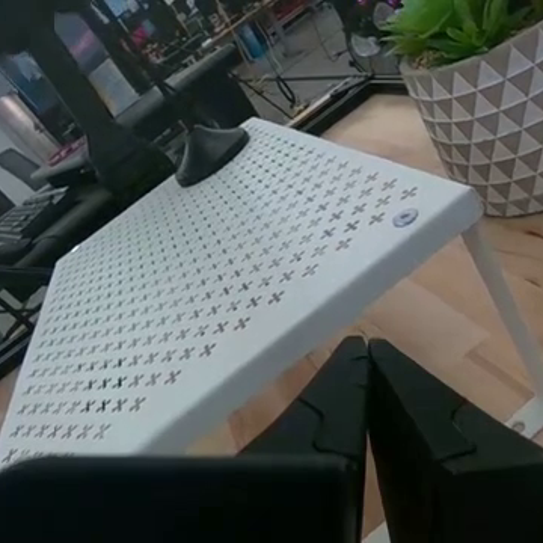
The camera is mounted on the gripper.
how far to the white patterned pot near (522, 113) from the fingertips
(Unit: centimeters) about 26 cm
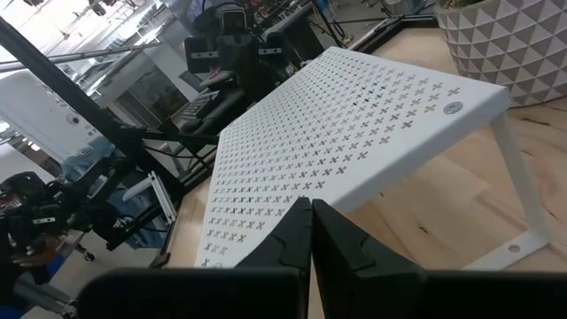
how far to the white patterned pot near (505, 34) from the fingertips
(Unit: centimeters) about 29 cm
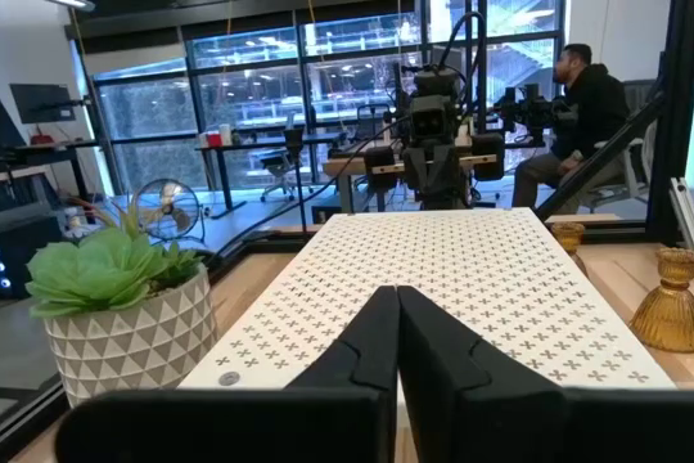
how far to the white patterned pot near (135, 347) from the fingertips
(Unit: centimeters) about 29 cm
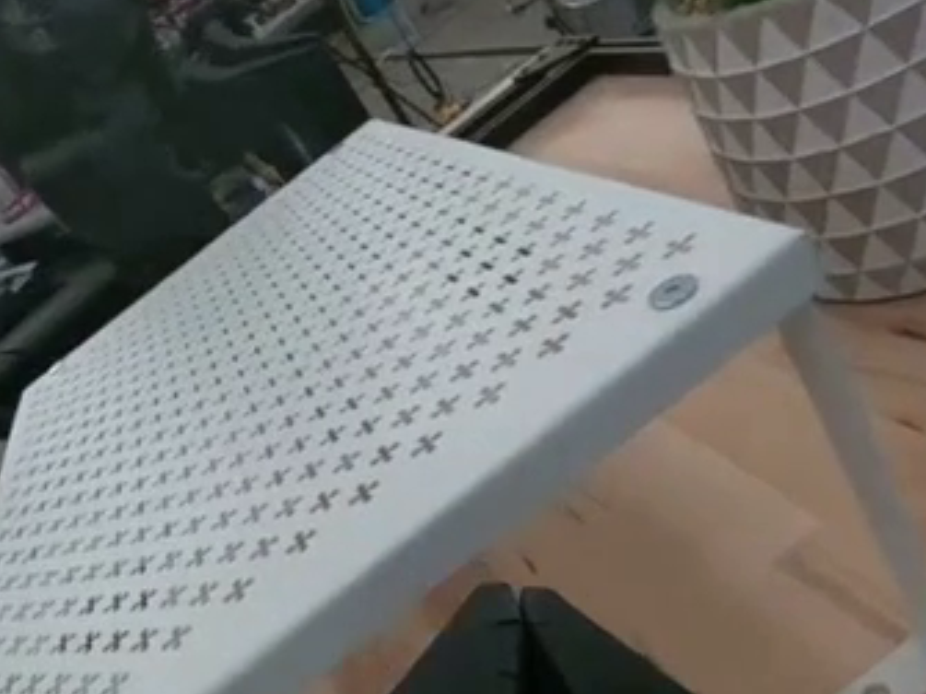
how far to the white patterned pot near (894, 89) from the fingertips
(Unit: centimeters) about 27 cm
